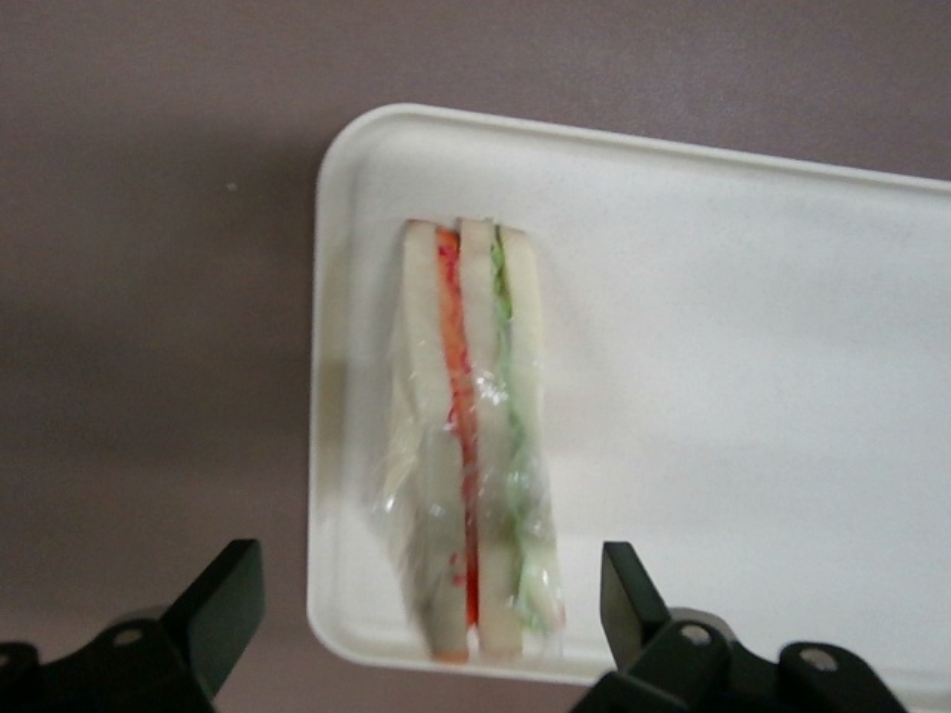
<question>How close are the fingertips to the sandwich near (476, 444), distance-wise (cm)? Round it.</question>
<answer>Around 5 cm to the sandwich near (476, 444).</answer>
<question>How much up-down offset separates the cream tray near (713, 372) from the TCP's approach line in the tool frame (cm)? Round it.</question>
<answer>About 3 cm up.</answer>
<question>side-to-side offset of the cream tray near (713, 372) from fingertips
Measure in cm. Round it.</question>
<answer>From here, 11 cm to the right.</answer>
<question>Along the approach direction, how far must the gripper still advance to reach the cream tray near (713, 372) (cm)? Round it.</question>
<answer>Approx. 9 cm.</answer>
